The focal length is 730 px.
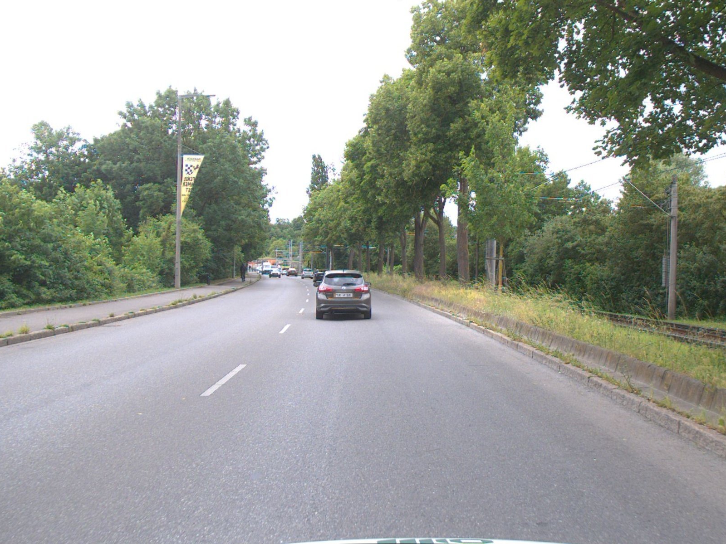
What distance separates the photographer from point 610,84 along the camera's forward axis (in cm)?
1225

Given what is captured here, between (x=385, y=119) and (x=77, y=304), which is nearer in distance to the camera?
(x=77, y=304)

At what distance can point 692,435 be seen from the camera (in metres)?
6.80

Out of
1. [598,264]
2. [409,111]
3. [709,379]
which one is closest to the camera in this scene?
[709,379]

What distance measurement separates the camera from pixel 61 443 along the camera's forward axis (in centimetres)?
663

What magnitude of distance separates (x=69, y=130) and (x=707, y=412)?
73.5 metres

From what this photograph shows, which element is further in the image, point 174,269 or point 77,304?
point 174,269

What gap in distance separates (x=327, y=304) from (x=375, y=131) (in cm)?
1650

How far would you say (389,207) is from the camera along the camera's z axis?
42.0m

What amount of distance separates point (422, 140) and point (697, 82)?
21219 millimetres

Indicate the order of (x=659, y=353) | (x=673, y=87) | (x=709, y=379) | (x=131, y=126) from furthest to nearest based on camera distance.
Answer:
(x=131, y=126) → (x=673, y=87) → (x=659, y=353) → (x=709, y=379)

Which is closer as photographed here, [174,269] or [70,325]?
[70,325]

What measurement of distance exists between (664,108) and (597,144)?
165cm

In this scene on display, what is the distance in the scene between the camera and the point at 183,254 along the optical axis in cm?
4870

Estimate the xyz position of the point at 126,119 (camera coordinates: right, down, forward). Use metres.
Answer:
(-20.46, -12.68, 64.54)

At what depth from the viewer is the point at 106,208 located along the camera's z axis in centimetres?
3868

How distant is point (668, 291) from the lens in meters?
42.6

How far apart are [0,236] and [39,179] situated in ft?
166

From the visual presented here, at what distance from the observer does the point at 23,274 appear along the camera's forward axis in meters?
24.5

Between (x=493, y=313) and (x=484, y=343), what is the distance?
430 centimetres

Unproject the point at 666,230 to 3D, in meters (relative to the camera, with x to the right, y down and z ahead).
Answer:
(19.01, -2.50, 45.00)

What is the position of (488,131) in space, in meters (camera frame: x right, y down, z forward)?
(5.08, -5.43, 29.41)

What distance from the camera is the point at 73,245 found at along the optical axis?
26620 mm
